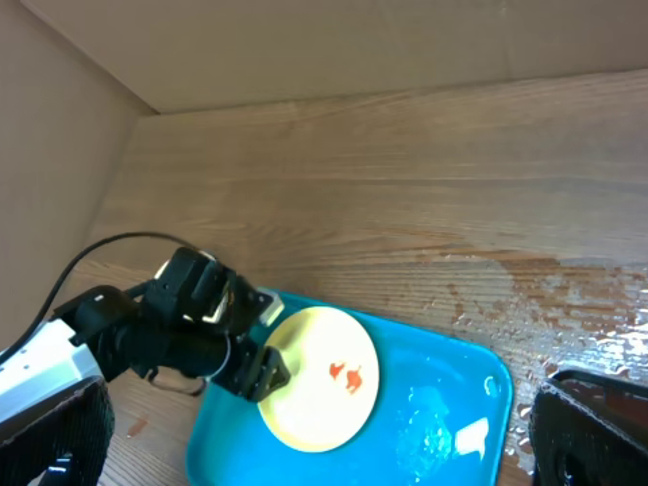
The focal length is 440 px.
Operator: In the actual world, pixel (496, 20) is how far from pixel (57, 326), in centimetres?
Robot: 59.9 cm.
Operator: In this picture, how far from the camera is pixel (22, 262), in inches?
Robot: 35.9 in.
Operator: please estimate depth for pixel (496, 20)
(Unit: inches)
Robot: 21.6 in.
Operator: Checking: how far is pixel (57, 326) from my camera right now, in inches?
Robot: 15.1 in.
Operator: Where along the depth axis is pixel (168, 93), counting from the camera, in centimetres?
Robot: 97.0 cm.
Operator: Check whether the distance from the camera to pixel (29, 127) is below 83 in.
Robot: Yes.
